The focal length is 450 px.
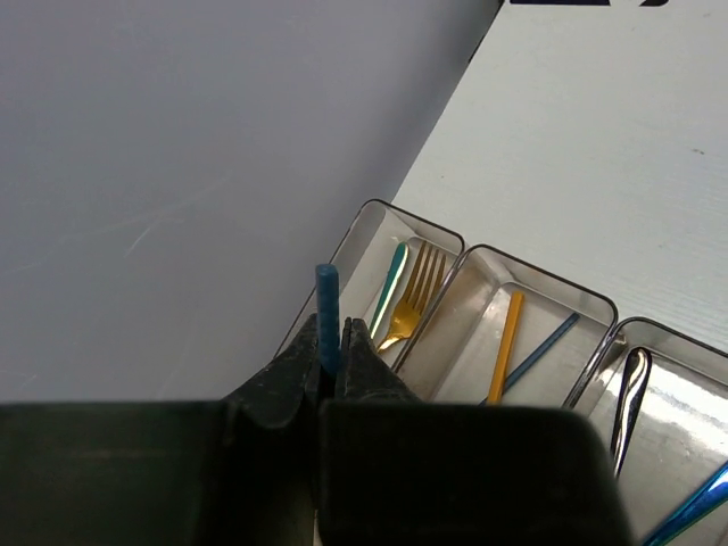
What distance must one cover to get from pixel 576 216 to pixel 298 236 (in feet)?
0.633

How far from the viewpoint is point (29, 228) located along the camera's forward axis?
0.221 meters

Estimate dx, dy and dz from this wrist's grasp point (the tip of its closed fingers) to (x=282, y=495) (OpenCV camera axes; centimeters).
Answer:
(-0.4, 1.2, -9.1)

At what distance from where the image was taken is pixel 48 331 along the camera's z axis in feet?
0.809

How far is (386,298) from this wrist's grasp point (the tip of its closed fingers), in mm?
169

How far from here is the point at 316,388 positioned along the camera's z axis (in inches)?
3.41

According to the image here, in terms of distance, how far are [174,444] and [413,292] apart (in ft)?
0.909

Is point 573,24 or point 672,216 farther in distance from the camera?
point 573,24

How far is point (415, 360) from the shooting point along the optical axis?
246mm

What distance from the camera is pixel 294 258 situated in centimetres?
35.1

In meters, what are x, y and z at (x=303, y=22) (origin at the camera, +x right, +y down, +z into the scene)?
(-0.033, -0.160, 0.277)

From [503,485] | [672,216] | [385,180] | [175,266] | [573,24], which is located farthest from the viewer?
[385,180]

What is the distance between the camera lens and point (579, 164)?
27.8 centimetres

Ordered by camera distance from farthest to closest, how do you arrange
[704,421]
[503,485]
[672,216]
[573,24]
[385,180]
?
1. [385,180]
2. [573,24]
3. [672,216]
4. [704,421]
5. [503,485]

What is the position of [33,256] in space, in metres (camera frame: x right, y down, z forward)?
(-0.166, -0.011, 0.227)

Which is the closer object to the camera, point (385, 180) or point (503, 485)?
point (503, 485)

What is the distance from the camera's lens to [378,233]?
1.108 feet

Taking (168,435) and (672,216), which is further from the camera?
(672,216)

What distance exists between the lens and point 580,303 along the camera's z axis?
0.750 feet

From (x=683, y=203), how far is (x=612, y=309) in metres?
0.100

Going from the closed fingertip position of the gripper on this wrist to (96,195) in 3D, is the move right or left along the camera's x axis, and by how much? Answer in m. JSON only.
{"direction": "left", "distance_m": 0.133}

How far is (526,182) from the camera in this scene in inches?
11.56

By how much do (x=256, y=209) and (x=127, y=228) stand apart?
8.5 cm

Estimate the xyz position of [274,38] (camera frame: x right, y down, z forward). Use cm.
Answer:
(-4.9, -14.5, 26.9)

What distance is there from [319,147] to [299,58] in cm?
6.1

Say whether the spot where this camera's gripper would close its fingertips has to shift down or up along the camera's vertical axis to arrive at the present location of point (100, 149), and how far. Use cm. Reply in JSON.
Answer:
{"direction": "up", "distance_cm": 8.3}
